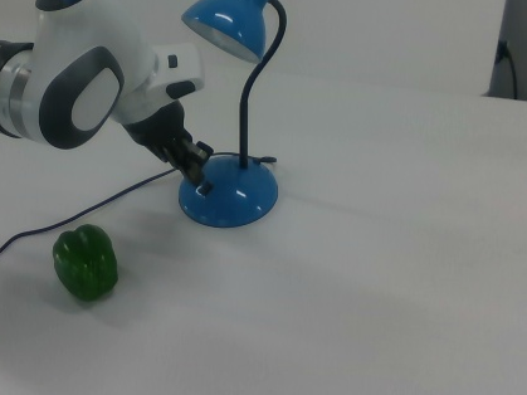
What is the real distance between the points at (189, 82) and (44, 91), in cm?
17.8
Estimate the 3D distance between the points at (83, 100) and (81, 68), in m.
0.031
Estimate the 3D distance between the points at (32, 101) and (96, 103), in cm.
6.5
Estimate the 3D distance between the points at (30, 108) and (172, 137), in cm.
21.6
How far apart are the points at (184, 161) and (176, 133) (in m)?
0.069
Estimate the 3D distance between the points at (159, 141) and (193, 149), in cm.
4.6
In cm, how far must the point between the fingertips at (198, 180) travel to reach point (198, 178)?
2.4
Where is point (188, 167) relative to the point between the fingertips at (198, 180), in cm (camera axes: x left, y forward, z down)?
1.5, -4.4, -2.1
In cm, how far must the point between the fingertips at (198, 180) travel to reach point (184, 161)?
6.6
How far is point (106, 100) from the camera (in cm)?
78.0
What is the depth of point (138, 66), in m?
0.832
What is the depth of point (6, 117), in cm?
78.3
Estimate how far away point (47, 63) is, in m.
0.757
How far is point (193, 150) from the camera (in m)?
0.924
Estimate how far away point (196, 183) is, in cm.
101.0
